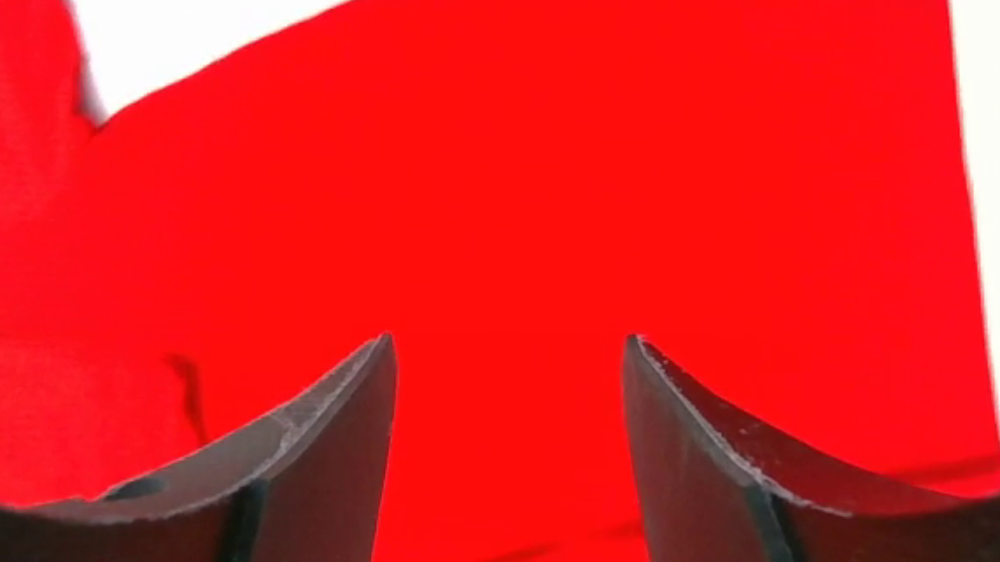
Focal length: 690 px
Right or left: which way to slide the gripper toward the red cloth at [661, 116]? right
Let me know the depth of the red cloth at [661, 116]. 25.6 centimeters
